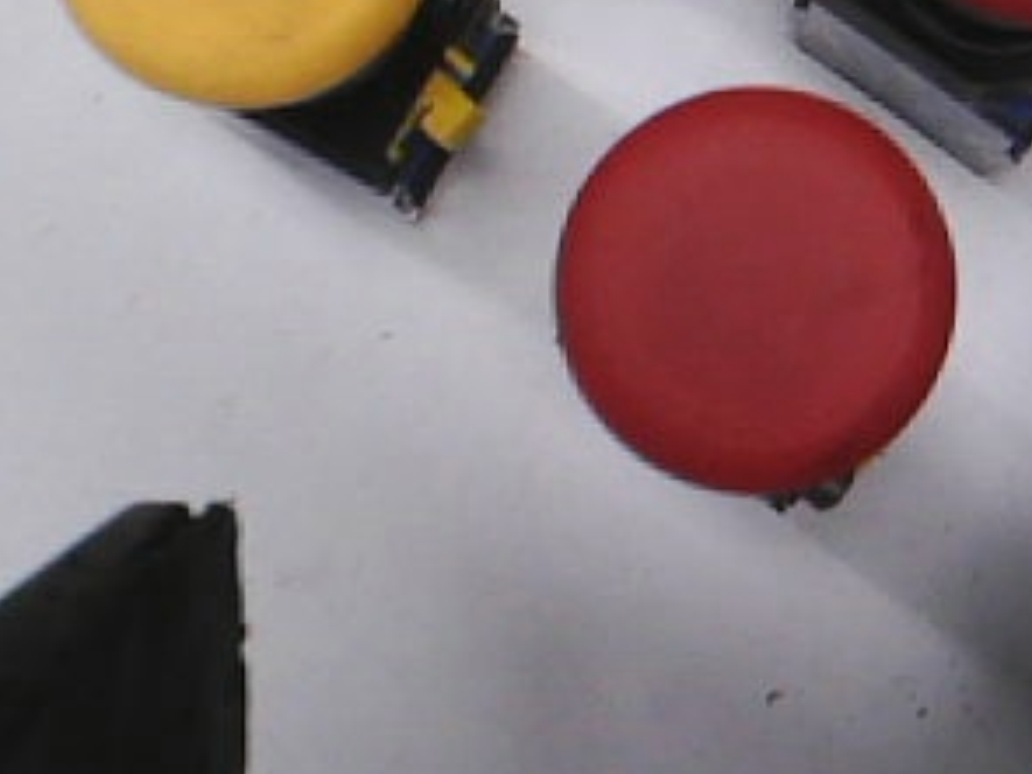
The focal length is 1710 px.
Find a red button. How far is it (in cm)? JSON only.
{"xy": [757, 253], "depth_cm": 16.1}
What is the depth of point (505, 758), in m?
0.225
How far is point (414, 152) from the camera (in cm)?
21.2
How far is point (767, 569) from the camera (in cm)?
23.0
